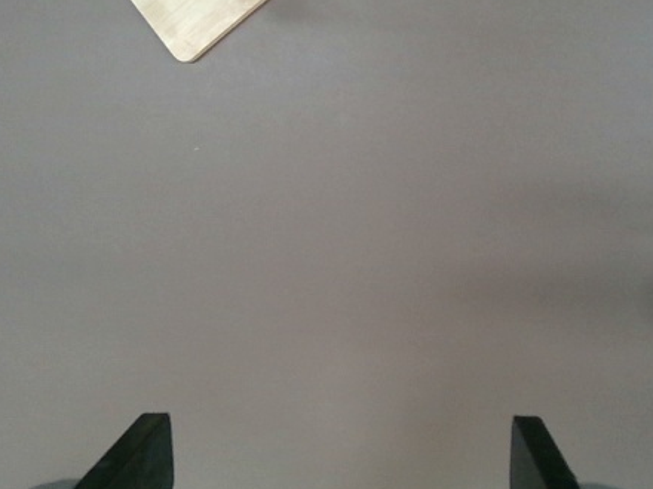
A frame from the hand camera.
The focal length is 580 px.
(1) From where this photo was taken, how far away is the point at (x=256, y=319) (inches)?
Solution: Around 26.8 in.
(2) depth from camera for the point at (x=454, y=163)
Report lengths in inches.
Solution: Around 23.8 in.
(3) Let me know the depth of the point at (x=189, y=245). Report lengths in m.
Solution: Around 0.674 m.
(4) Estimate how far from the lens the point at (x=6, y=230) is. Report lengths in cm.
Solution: Around 70.6 cm.
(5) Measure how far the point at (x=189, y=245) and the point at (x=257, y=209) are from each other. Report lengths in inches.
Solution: Around 3.6 in.
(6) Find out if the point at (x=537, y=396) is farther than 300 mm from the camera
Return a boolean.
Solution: True
